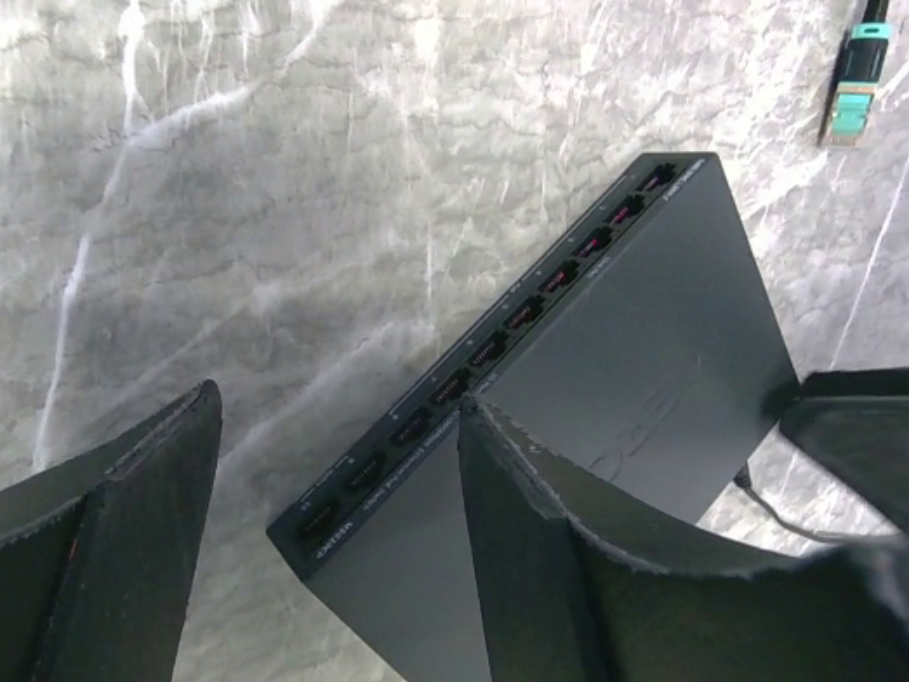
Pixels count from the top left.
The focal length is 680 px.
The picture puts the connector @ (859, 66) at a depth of nine inches.
